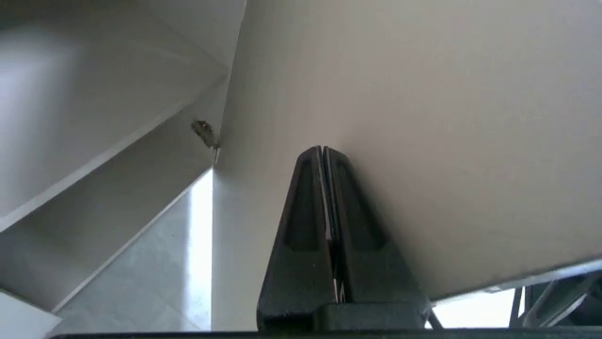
As far as I can tell, point (198, 322) is 0.692 m from the camera.
Looking through the camera, point (228, 36) is about 0.465 m away.
Straight-line distance, point (198, 322) to point (228, 36): 0.604 m.
